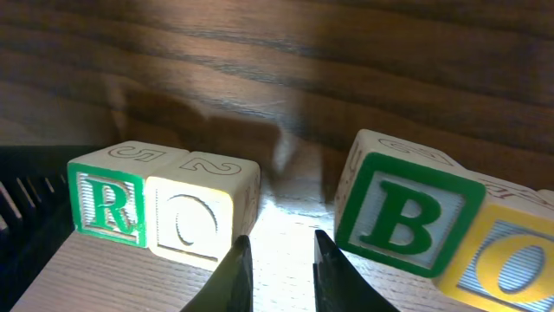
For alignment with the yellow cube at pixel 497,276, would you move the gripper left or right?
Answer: right
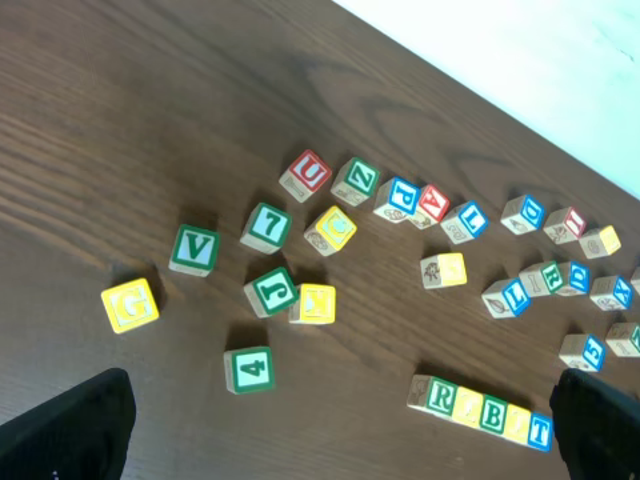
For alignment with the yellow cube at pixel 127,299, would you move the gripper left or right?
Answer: left
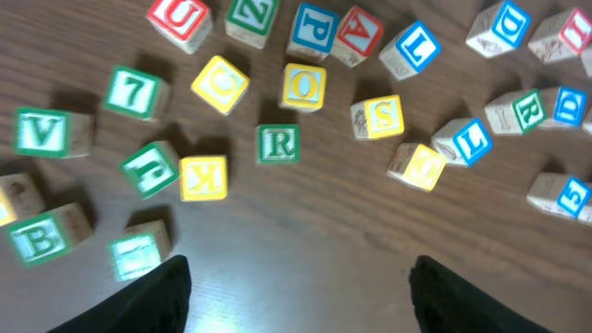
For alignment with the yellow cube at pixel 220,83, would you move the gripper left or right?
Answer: left
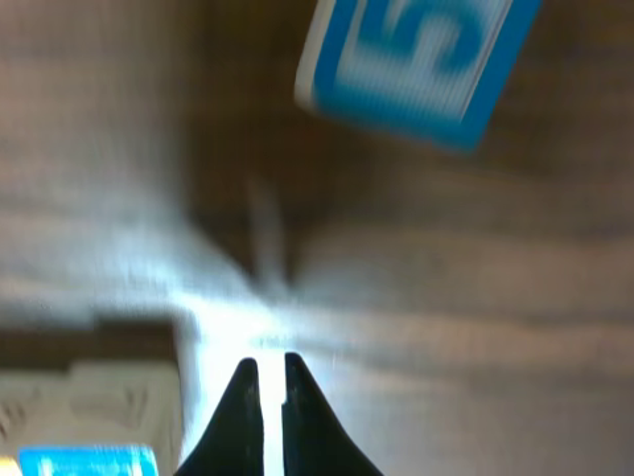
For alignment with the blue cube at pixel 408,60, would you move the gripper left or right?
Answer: right
